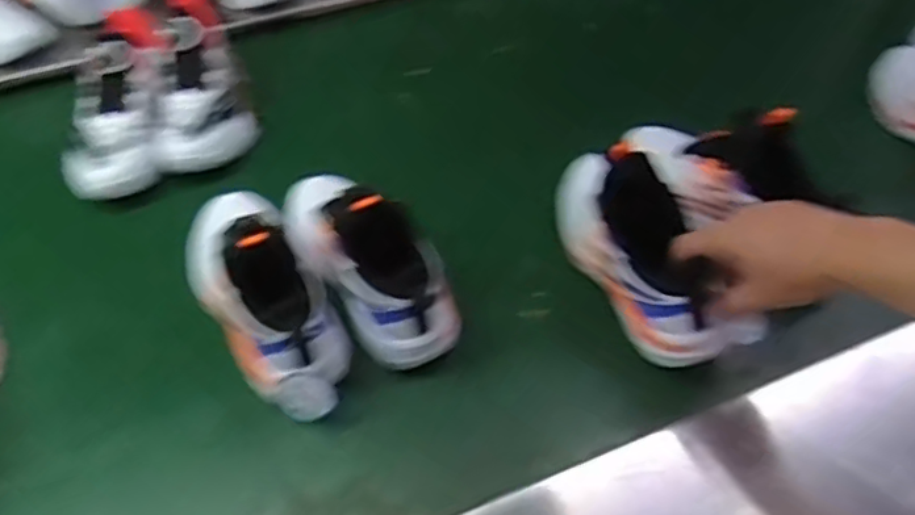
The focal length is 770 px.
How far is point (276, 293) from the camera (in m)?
0.640
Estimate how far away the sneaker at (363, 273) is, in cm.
70.5
